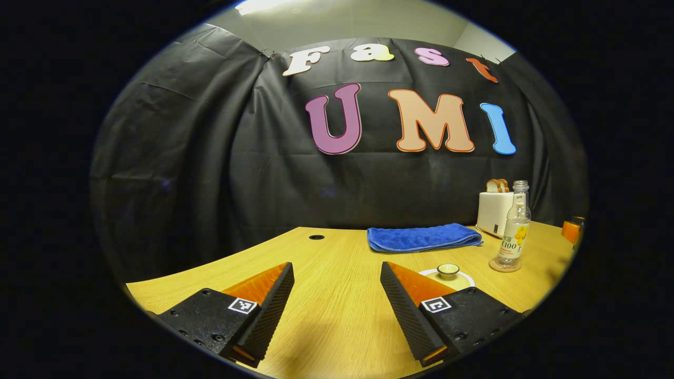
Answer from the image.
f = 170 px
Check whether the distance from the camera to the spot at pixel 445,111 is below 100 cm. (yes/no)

Yes

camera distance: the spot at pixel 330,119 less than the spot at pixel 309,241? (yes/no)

No

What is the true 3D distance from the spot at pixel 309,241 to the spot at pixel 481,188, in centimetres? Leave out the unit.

70.9

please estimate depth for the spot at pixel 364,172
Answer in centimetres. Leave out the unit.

63.1

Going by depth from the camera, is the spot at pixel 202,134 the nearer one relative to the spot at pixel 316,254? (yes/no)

No

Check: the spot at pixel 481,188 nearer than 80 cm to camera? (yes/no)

Yes

